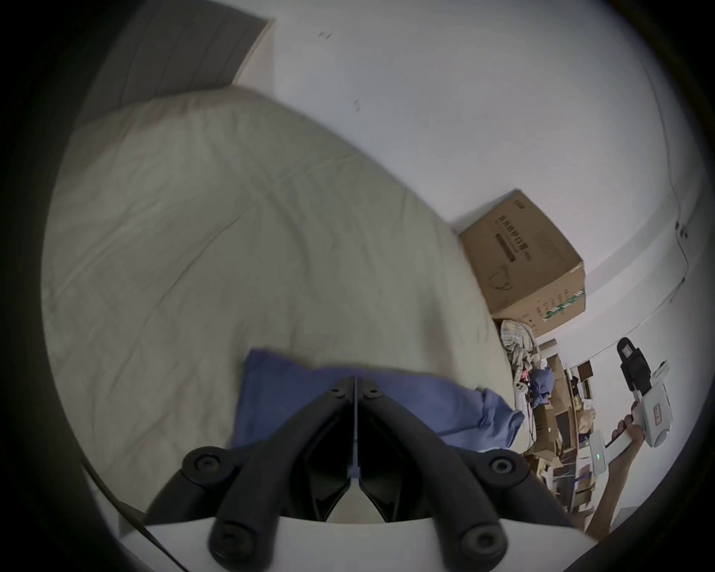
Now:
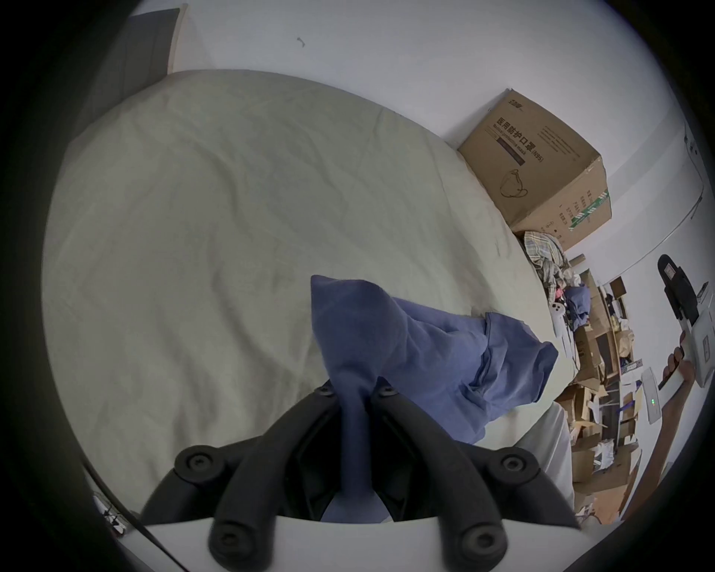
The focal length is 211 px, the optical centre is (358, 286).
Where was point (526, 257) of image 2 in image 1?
[500, 342]
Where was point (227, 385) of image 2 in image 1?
hidden
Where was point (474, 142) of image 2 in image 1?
[475, 233]
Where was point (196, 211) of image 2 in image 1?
[276, 266]
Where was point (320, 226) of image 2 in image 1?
[364, 305]
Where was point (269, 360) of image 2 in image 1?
hidden
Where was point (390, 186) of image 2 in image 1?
[409, 275]
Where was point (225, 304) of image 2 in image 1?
[301, 355]
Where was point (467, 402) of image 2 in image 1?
hidden
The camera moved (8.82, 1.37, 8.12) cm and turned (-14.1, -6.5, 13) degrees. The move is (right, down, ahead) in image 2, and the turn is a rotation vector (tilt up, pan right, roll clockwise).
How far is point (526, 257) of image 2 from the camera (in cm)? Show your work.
In image 1: (500, 342)
Lens distortion: too large to triangulate
Depth: about 60.5 cm
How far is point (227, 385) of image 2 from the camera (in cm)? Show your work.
In image 1: hidden, so can't triangulate
Depth: about 13.1 cm
